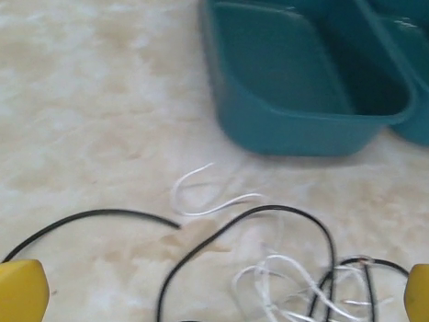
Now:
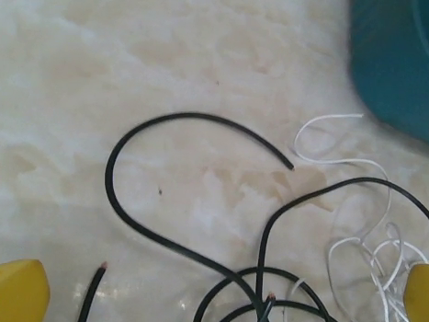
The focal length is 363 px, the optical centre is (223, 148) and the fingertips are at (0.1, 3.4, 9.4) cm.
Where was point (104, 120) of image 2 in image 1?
out of view
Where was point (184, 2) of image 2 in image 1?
[52, 130]
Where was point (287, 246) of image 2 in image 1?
[190, 297]
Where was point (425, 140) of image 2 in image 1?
[311, 154]
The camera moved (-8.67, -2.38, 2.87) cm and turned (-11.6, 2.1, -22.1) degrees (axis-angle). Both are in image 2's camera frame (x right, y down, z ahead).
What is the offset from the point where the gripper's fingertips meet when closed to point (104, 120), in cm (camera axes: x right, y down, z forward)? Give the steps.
Same point in image 1: out of view, so can't triangulate
Depth ≈ 17.3 cm
Right of the camera = (x − centre x) × depth / focal length = (104 − 223) × 17.3 / 363 = -5.7 cm
Down from the camera = (y − centre y) × depth / focal length = (120 − 148) × 17.3 / 363 = -1.3 cm
From the fingertips = (right, down, depth) − fingertips = (-5.7, -1.3, 17.3) − (0.1, 3.4, 9.4) = (-5.8, -4.7, 7.9) cm
Would closing now pinch that exact spot? no
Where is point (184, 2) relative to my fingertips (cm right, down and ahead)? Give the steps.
Same point in image 1: (52, 130)
Lens distortion: small
With the camera's turn undone = (52, 130) rotated by (11.6, -2.1, 22.1) degrees = (62, -16)
Disparity in x = 62 − 184 = -122 px
Pixels from centre = 62 − 223 = -161 px
Depth = (focal length × move right − pixels from centre × move ahead) / disparity = (363 × (-8.67) − (-161) × 2.87) / (-122) = (-3147.21 − (-462.07)) / (-122) = -2685.14 / (-122) = 22.0 cm
Right of the camera = (x − centre x) × depth / focal length = (184 − 223) × 22.0 / 363 = -2.4 cm
Down from the camera = (y − centre y) × depth / focal length = (2 − 148) × 22.0 / 363 = -8.8 cm
From the fingertips = (right, down, depth) − fingertips = (-2.4, -8.8, 22.0) − (0.1, 3.4, 9.4) = (-2.5, -12.2, 12.6) cm
Would closing now pinch that exact spot? no
